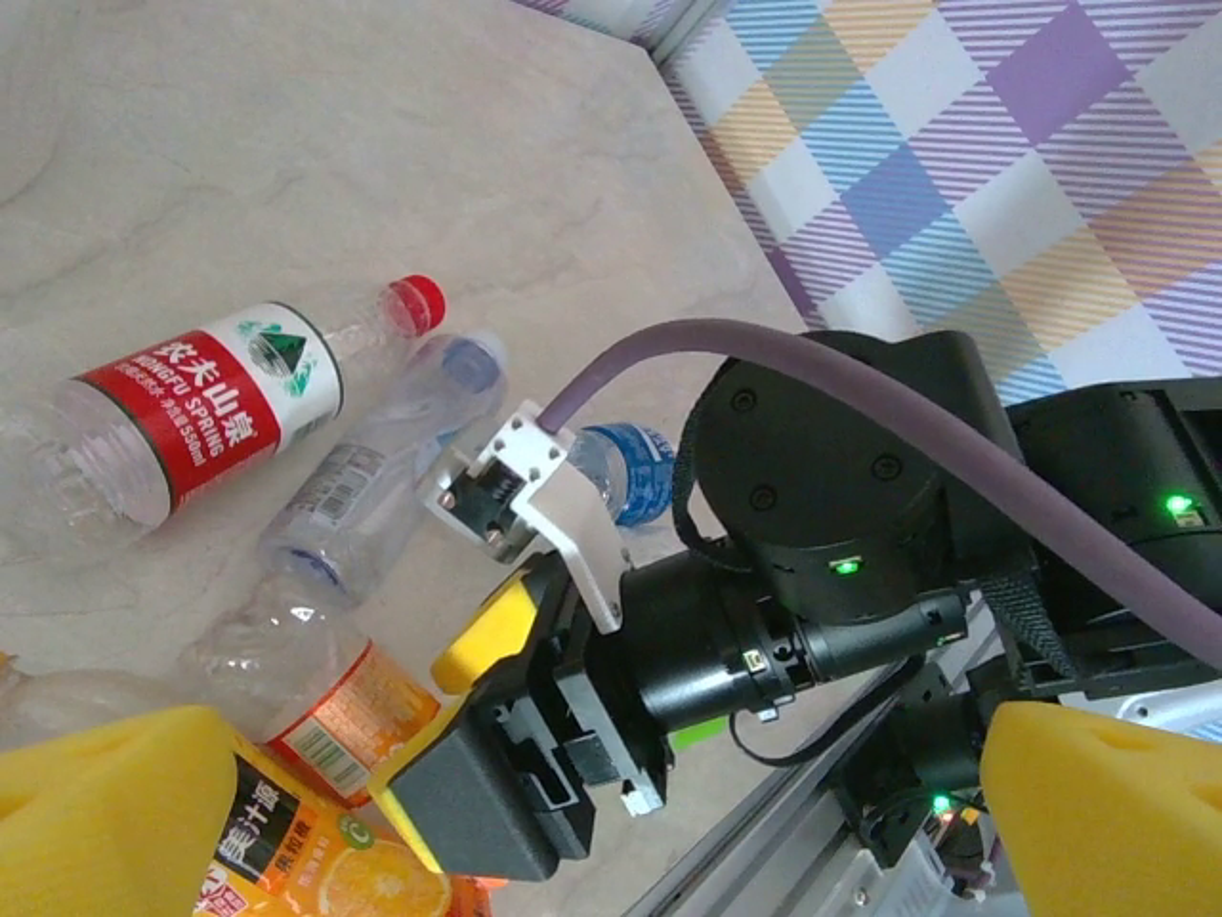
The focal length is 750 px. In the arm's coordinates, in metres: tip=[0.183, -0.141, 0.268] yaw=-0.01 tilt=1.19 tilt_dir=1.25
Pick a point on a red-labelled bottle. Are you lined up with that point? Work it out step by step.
Red-labelled bottle: pixel (193, 409)
Going straight down, the gripper lands at: (153, 909)
Offset right in the image: about -0.050 m, after correcting for the viewing angle (in raw pixels, the point is right of the landing spot)
Offset up in the image: about 0.155 m
Image right, in the arm's axes = (cos(yaw), sin(yaw)) = (cos(-0.01), sin(-0.01)) = (1.000, -0.010)
Image up, in the arm's axes = (-sin(yaw), cos(yaw)) = (0.010, 1.000)
Move = offset right * image right + offset up * image up = -0.050 * (1.000, -0.010) + 0.155 * (0.010, 1.000) = (-0.048, 0.155) m
Target = tip + move = (0.183, -0.141) + (-0.048, 0.155) = (0.135, 0.014) m
Distance to move = sqrt((-0.048)^2 + 0.155^2) = 0.162 m
Lined up (within 0.02 m)? 0.162 >= 0.02, so no
